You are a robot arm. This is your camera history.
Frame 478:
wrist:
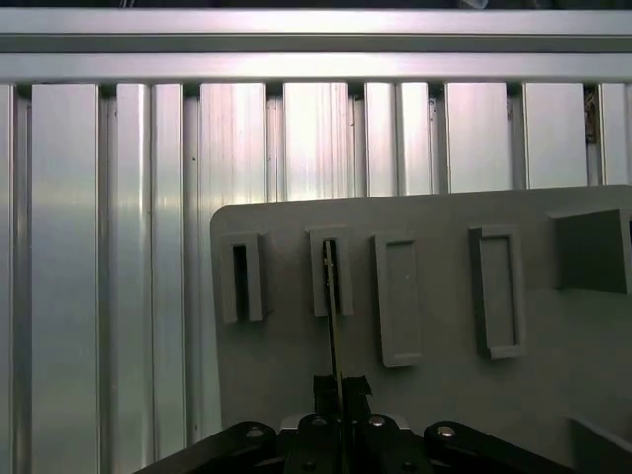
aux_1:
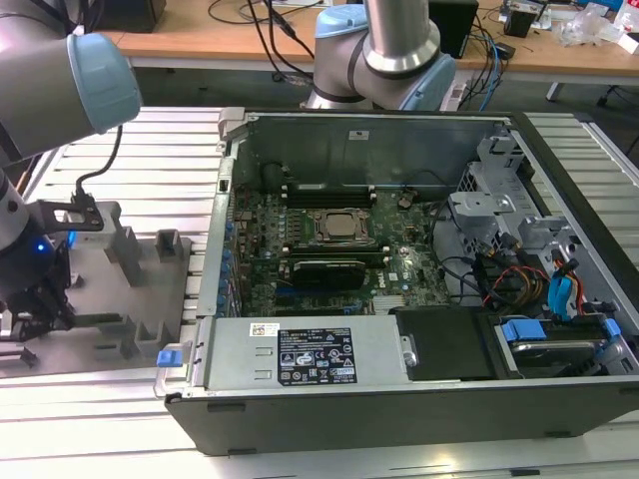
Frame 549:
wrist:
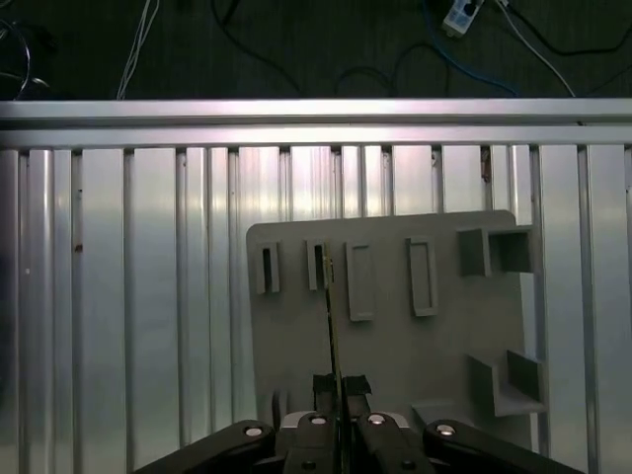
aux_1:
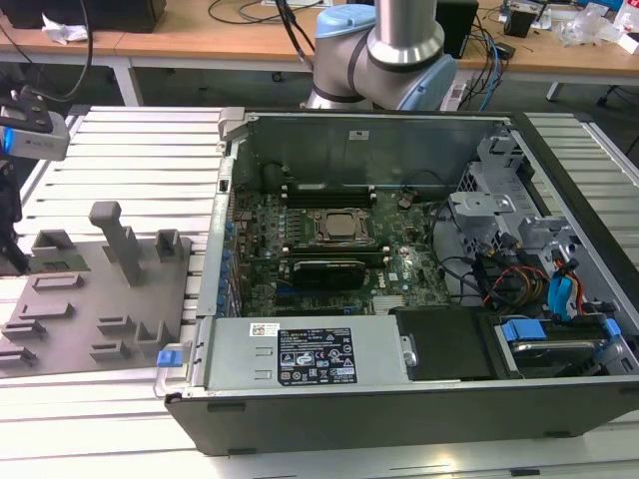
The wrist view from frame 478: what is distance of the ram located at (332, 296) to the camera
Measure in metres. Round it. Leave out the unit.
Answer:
0.16
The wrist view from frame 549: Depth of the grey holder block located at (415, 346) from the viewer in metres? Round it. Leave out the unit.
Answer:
0.29
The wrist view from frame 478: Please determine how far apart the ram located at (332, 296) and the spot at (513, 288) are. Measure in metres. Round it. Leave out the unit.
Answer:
0.08
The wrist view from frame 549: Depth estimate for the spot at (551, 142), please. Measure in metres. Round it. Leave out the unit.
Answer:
0.31
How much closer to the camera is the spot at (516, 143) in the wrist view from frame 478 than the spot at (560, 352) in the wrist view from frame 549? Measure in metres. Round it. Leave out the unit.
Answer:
0.11
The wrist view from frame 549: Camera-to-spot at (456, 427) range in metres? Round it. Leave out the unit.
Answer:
0.11
